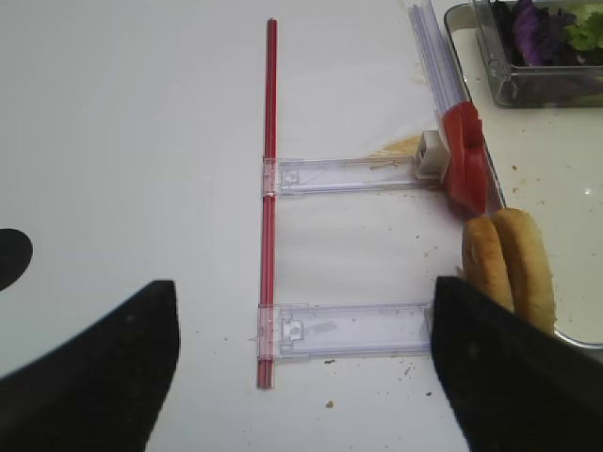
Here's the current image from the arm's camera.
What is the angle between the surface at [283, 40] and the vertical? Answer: About 90 deg.
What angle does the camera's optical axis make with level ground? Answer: About 59 deg.
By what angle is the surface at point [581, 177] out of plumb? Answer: About 90 deg.
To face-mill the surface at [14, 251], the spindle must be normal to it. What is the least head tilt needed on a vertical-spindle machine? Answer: About 1 deg.
